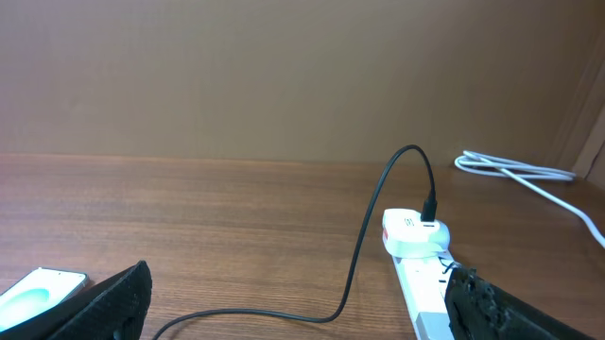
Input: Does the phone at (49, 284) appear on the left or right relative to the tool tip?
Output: left
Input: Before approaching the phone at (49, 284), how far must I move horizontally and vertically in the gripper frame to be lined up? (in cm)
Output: left: 26.3 cm and down: 17.2 cm
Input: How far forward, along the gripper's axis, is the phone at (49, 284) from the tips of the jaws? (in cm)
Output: 16.6 cm
